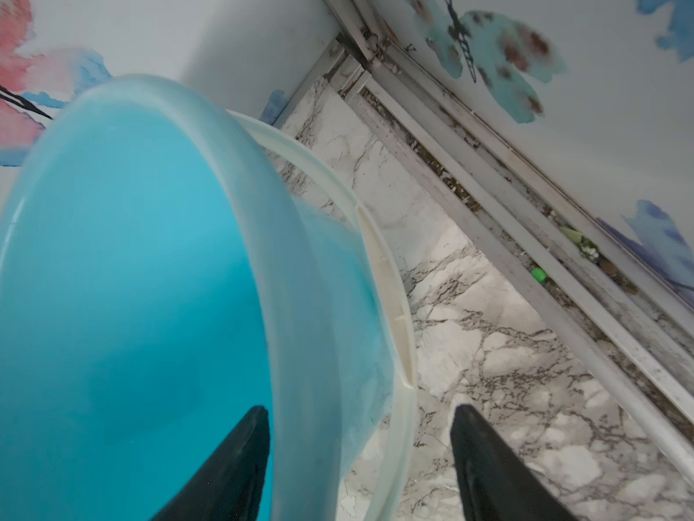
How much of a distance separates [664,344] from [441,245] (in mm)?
151

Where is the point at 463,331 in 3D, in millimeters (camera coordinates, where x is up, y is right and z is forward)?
(-49, 86, 212)

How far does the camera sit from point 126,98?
0.099 m

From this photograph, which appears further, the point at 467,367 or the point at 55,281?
the point at 467,367

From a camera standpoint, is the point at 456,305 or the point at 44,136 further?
the point at 456,305

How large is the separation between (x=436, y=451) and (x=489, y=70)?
0.249 meters

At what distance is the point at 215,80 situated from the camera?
0.915ft

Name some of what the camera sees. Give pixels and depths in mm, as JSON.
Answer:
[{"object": "green scrap", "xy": [538, 274], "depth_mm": 206}]

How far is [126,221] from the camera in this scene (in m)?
0.157

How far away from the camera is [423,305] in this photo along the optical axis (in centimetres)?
22.7

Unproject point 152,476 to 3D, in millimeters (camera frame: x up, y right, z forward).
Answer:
(-112, -109, 165)

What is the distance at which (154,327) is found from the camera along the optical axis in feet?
0.612

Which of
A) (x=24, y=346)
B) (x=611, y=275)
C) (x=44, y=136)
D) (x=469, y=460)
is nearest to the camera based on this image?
(x=469, y=460)

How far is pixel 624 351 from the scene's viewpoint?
18.0 cm

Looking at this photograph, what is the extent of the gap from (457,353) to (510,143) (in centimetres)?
16.2

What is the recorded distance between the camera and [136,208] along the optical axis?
0.154 metres

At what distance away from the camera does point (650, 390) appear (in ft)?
0.568

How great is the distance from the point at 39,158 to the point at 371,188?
201mm
